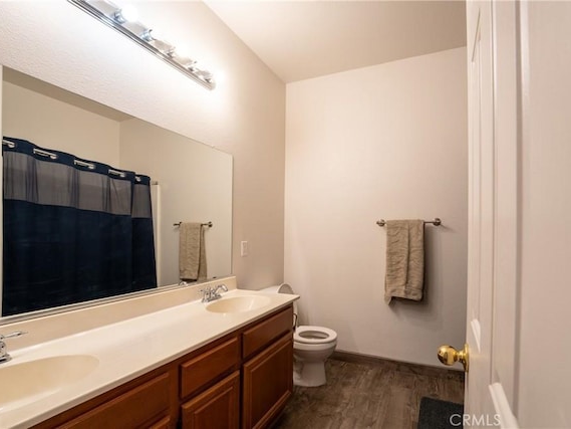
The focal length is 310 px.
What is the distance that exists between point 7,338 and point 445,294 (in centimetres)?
273

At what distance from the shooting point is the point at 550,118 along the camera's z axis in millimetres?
254

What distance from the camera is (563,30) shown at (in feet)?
0.74

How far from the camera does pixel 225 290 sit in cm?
217

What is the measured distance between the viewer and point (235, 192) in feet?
7.98

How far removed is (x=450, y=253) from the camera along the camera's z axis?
2.54 meters

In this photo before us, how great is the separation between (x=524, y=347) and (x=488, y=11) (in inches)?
22.3

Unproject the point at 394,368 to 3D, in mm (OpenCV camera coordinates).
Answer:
(958, 1344, 2687)

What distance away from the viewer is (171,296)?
70.4 inches

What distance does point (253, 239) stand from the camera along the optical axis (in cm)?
265

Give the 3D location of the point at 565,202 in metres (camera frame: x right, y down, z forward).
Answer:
(0.21, -0.01, 0.23)

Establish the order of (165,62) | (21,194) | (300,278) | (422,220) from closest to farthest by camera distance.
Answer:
(21,194), (165,62), (422,220), (300,278)

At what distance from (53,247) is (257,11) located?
1.92m

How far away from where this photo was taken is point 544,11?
0.27 m

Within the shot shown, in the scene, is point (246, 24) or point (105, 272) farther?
point (246, 24)

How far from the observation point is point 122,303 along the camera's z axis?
59.2 inches

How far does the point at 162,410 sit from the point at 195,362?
185mm

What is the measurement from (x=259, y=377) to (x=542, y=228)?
1669 millimetres

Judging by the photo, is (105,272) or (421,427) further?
(421,427)

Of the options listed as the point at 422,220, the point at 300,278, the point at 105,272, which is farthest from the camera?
the point at 300,278

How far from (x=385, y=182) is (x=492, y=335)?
94.3 inches

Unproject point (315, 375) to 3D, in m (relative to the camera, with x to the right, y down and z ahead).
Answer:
(0.24, 1.27, 2.45)

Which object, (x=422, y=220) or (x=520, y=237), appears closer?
(x=520, y=237)
